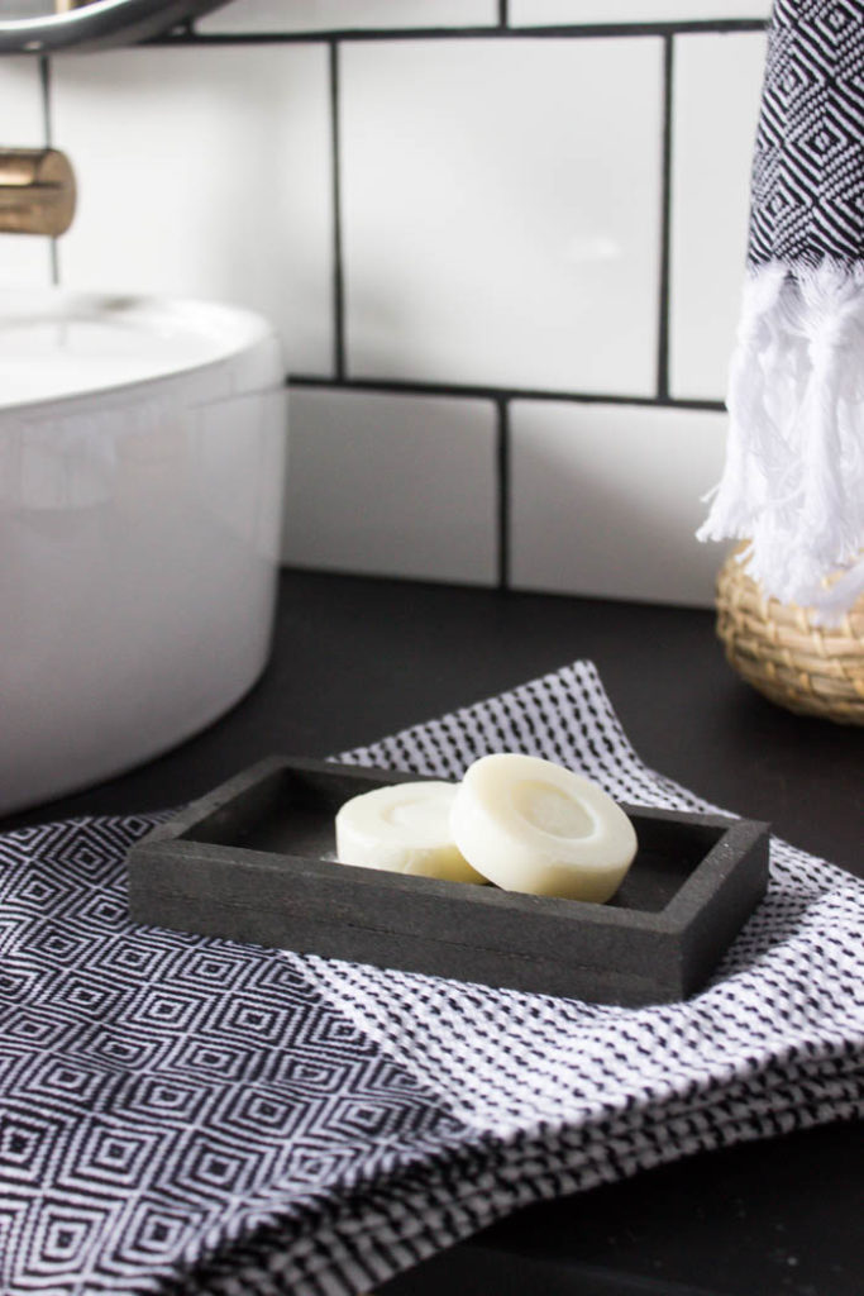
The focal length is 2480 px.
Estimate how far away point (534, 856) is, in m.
0.73
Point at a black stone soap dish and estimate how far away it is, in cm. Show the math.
Pixel: (444, 923)
Endpoints: (128, 861), (740, 928)
Apparent span = sqrt((740 - 128)^2 + (928 - 861)^2) = 616 px
Actual span ≈ 18.6 cm
Depth = focal length * actual span / apparent span = 2480 * 18.6 / 616 = 74.9 cm
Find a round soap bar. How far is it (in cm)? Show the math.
Pixel: (542, 828)
Endpoints: (457, 792), (629, 867)
Apparent span = sqrt((629 - 457)^2 + (867 - 792)^2) = 188 px
Actual span ≈ 5.6 cm
Depth = focal length * actual span / apparent span = 2480 * 5.6 / 188 = 73.9 cm
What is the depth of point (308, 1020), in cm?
72.4
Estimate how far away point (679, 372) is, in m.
1.06
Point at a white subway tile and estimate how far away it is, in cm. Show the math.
Pixel: (711, 201)
Endpoints: (696, 395), (721, 38)
Apparent span = sqrt((721 - 696)^2 + (395 - 38)^2) = 358 px
Actual span ≈ 15.0 cm
Depth = focal length * actual span / apparent span = 2480 * 15.0 / 358 = 103.9 cm
